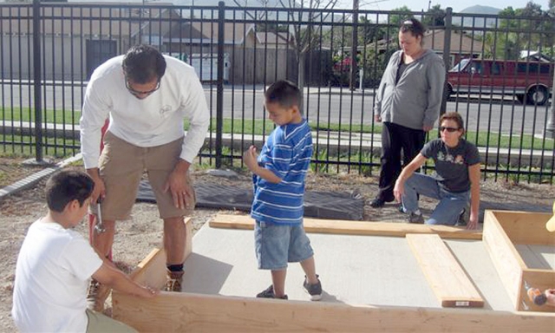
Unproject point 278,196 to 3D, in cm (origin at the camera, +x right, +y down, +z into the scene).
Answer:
(1, 17, 402)

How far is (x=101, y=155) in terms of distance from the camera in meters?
4.42

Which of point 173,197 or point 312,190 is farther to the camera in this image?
point 312,190

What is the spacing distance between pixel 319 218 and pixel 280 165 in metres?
2.83

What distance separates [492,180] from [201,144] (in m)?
5.61

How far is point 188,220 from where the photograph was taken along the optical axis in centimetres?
528

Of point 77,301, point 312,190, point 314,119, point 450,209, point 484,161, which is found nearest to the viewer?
point 77,301

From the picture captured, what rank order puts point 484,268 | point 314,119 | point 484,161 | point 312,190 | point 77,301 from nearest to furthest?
1. point 77,301
2. point 484,268
3. point 312,190
4. point 484,161
5. point 314,119

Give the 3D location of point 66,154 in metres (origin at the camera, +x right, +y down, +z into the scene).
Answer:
(-3.00, -0.17, 9.95)

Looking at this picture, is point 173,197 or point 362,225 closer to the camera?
point 173,197

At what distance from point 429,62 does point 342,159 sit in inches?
129

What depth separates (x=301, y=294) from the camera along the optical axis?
4.48m

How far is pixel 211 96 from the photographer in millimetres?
9625

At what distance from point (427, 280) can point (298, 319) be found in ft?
4.09

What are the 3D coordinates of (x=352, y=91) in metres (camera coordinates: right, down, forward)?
(0.97, -0.97, 9.02)

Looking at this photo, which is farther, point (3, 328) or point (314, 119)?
point (314, 119)

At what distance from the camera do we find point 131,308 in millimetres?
3881

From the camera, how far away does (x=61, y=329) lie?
317 centimetres

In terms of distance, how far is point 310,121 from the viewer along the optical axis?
15.8m

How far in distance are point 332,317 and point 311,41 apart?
6690mm

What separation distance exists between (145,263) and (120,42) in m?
6.08

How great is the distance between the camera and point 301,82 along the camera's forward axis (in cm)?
985

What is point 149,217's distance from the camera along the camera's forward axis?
679cm
